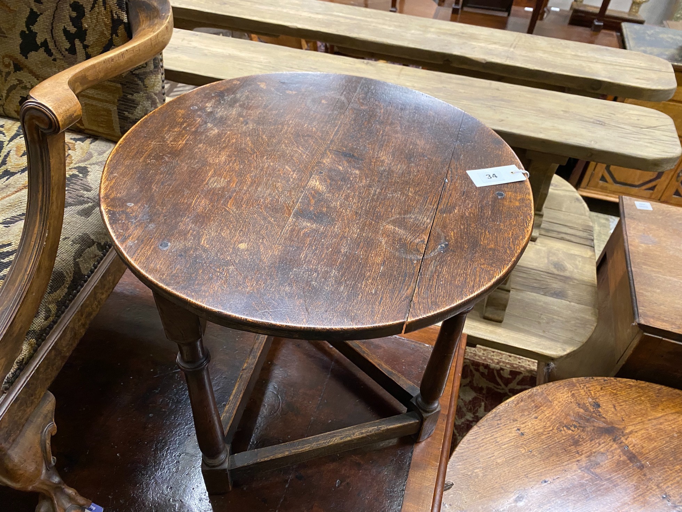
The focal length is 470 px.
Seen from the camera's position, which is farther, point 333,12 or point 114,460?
point 333,12

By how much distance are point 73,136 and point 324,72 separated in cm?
68

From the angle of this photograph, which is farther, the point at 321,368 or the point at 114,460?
the point at 321,368

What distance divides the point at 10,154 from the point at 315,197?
2.58 ft

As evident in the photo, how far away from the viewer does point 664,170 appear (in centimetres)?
140

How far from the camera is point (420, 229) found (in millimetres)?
773

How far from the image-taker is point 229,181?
0.83 metres

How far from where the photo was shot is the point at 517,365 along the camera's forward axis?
1.88 meters

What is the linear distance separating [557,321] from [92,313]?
4.94ft

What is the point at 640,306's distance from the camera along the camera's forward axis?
47.0 inches

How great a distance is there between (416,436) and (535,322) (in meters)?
0.78

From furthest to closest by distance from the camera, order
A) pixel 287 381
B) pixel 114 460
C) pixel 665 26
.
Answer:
pixel 665 26, pixel 287 381, pixel 114 460

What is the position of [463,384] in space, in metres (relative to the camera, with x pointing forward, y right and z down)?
(1.75, 0.46, 0.48)

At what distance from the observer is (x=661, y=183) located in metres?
2.63

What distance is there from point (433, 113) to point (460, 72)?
1.32 m

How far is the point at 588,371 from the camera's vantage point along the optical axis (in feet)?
4.97

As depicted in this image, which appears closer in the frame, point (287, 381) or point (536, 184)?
point (287, 381)

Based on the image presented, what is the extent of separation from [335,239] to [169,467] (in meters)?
0.76

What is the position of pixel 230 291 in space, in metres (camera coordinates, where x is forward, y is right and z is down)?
(0.65, -0.15, 0.05)

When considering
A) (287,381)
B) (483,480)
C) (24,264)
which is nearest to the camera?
(24,264)

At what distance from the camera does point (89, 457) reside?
1114mm

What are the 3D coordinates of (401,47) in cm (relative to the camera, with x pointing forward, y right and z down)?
(184, 24, -82)

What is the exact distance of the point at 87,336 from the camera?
1.37m
